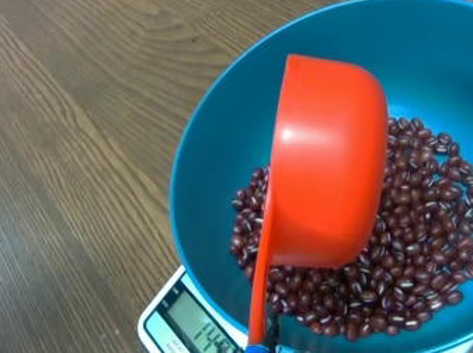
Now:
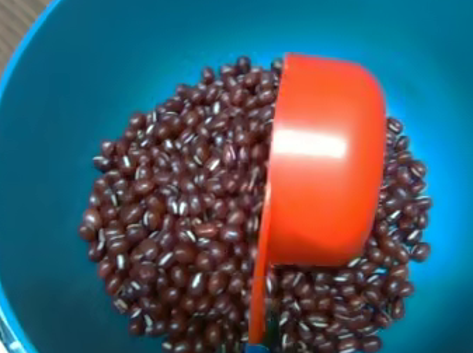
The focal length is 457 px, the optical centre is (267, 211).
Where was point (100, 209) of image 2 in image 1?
[241, 234]
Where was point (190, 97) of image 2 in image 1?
hidden
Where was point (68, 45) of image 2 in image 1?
[208, 132]
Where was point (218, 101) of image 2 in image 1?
hidden
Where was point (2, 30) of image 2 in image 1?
[158, 141]
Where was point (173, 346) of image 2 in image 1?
[304, 317]
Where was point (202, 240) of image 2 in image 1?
hidden
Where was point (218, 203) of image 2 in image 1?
hidden
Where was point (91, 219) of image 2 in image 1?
[236, 241]
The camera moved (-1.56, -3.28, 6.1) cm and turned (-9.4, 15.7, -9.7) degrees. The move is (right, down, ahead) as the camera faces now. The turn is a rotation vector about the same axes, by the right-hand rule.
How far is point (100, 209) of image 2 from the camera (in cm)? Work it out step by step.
In image 1: (241, 234)
Lens distortion: small
Without the rotation = (241, 234) rotated by (9.4, -15.7, 9.7) degrees = (113, 142)
Disparity in y = 142 − 209 = -67 px
Pixels from centre = 142 − 211 = -69 px
Depth = (focal length × move down − pixels from centre × move ahead) ÷ disparity = (457 × (-3.28) − (-69) × 6.1) ÷ (-67) = (-1498.96 − (-420.9)) ÷ (-67) = -1078.06 ÷ (-67) = 16.1 cm
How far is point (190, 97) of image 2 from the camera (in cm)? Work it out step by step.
In image 1: hidden, so can't triangulate
Estimated depth ≈ 18.5 cm
